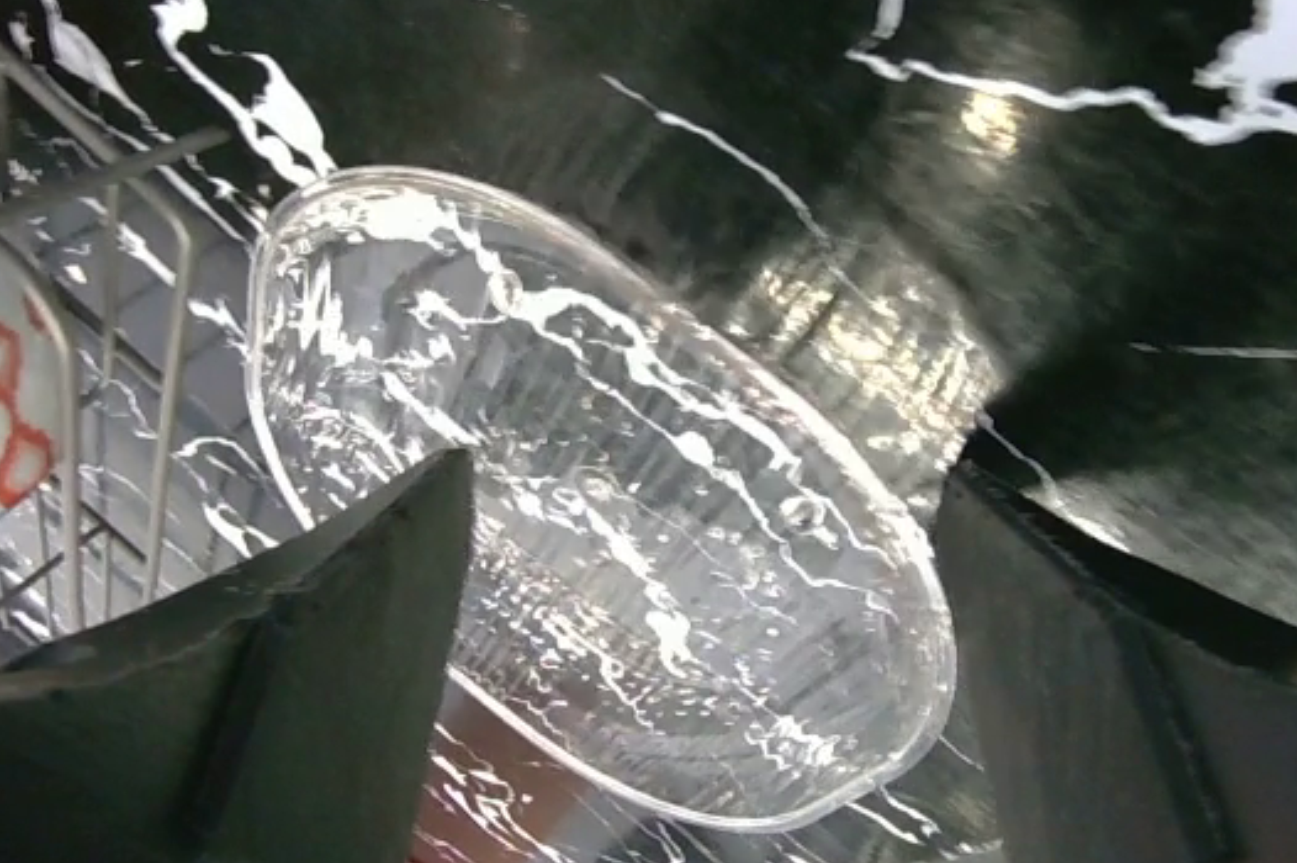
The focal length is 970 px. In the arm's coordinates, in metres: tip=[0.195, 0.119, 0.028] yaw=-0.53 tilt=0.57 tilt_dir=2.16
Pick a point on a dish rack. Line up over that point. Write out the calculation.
Dish rack: pixel (35, 578)
Spot straight below the gripper: (759, 414)
Offset right in the picture: about -0.359 m
Offset up in the picture: about -0.230 m
Picture right, in the arm's axes = (cos(yaw), sin(yaw)) = (cos(-0.53), sin(-0.53)) = (0.863, -0.506)
Picture up, in the arm's axes = (-sin(yaw), cos(yaw)) = (0.506, 0.863)
Move = offset right * picture right + offset up * picture up = -0.359 * (0.863, -0.506) + (-0.230) * (0.506, 0.863) = (-0.426, -0.017) m
Goal = tip + move = (0.195, 0.119) + (-0.426, -0.017) = (-0.231, 0.102) m
Length of the move = sqrt((-0.426)^2 + (-0.017)^2) = 0.426 m
Lined up to begin with (within 0.02 m)? 0.426 >= 0.02, so no
